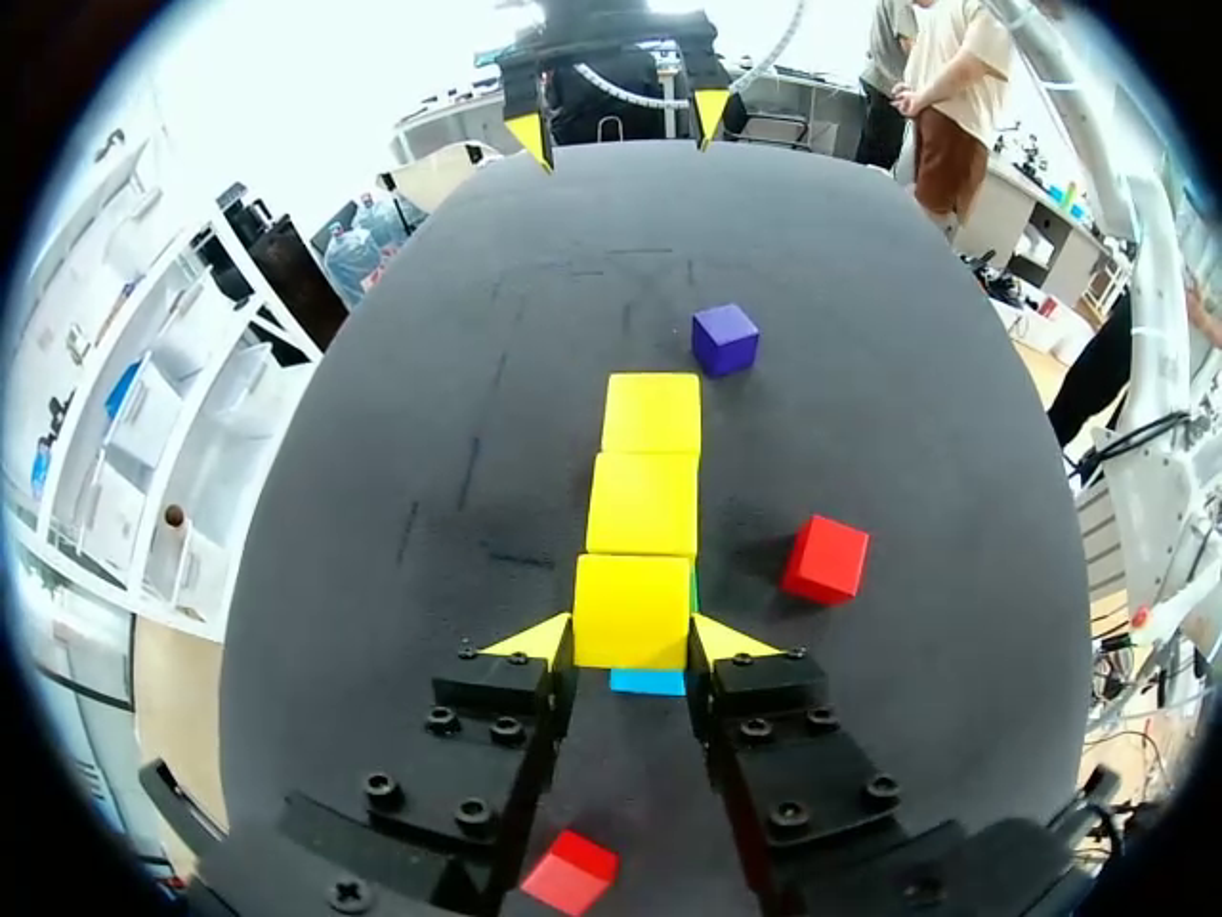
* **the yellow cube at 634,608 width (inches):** 1.2
